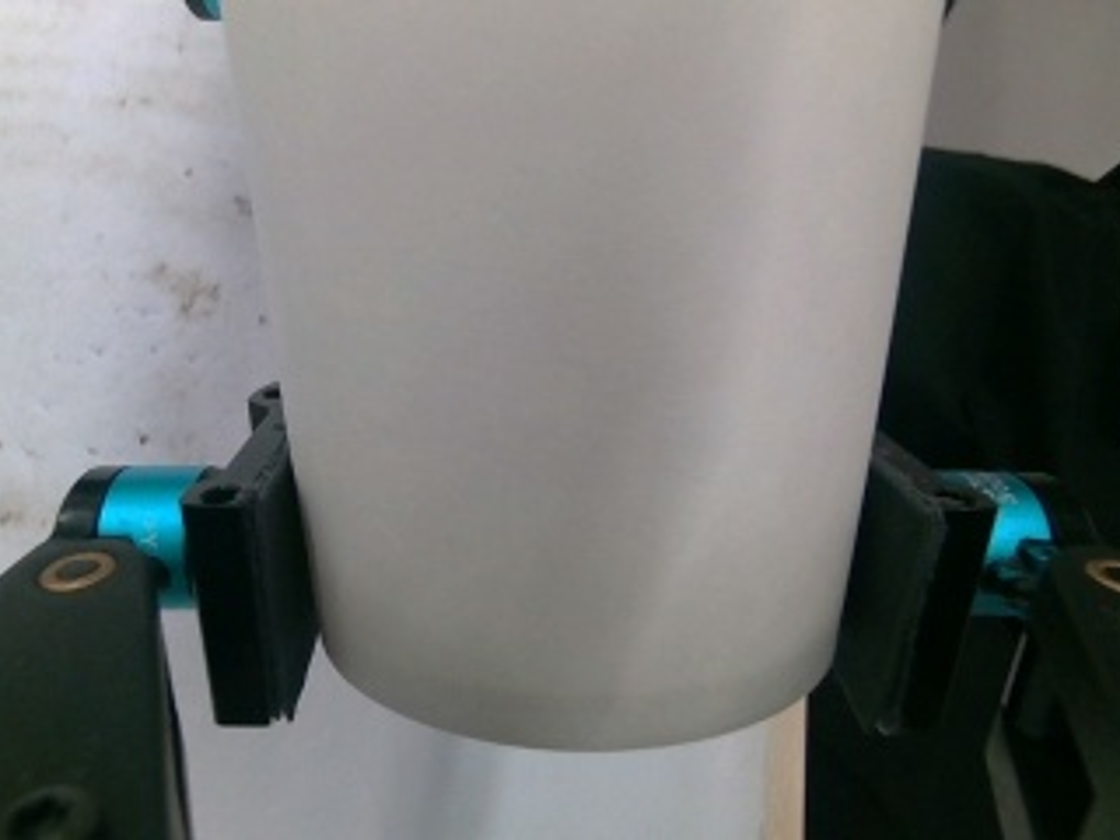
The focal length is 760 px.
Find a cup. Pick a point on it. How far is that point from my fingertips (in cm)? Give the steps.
Where the fingertips would meet: pixel (548, 469), depth ≈ 11.4 cm
Cup: pixel (579, 351), depth ≈ 6.1 cm
Ahead = object depth - fingertip depth = 6.1 - 11.4 = -5.3 cm
Right of the fingertips ≈ -0.2 cm
Down from the fingertips ≈ -1.3 cm
Total distance = √(ahead² + right² + down²) = √((-5.3)² + (-0.2)² + (-1.3)²) = 5.5 cm
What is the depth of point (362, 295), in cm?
6.4
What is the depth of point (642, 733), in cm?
7.2
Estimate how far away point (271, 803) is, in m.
0.192
